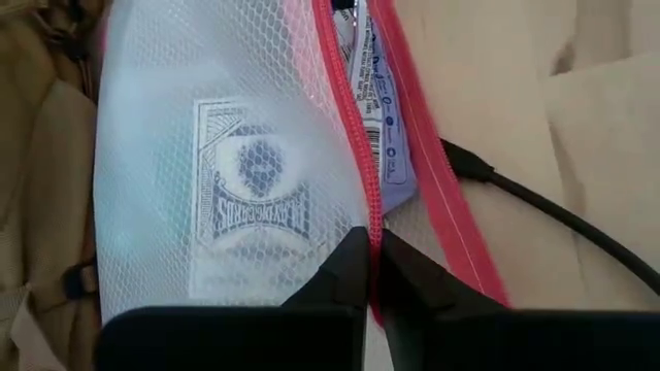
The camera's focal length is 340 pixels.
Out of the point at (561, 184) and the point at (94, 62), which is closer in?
the point at (561, 184)

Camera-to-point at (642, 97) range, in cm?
12.3 cm

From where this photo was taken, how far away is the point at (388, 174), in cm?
13.9 cm

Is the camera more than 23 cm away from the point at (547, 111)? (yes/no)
no

